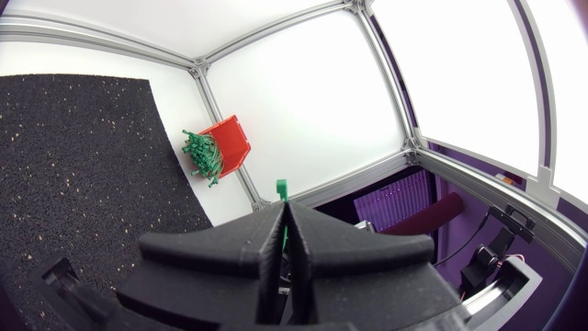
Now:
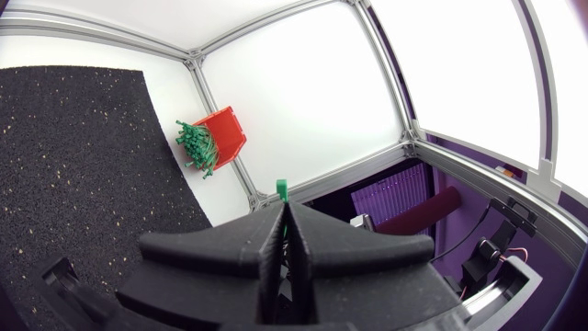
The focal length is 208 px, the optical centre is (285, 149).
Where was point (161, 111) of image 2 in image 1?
[167, 120]
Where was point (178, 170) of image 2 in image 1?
[184, 178]
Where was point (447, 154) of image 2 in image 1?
[449, 161]
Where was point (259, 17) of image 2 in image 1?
[263, 27]
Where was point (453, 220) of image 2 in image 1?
[455, 225]
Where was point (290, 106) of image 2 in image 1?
[294, 114]
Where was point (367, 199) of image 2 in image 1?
[369, 205]
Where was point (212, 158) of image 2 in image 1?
[218, 167]
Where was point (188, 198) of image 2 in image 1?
[194, 205]
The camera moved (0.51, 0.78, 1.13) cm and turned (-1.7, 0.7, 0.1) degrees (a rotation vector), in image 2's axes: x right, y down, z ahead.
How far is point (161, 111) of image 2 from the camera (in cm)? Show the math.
Same point in image 1: (167, 120)
Lens distortion: too large to triangulate
Estimated depth ≈ 49.9 cm
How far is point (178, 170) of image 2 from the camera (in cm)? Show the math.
Same point in image 1: (184, 178)
Lens distortion: too large to triangulate
Estimated depth ≈ 48.0 cm
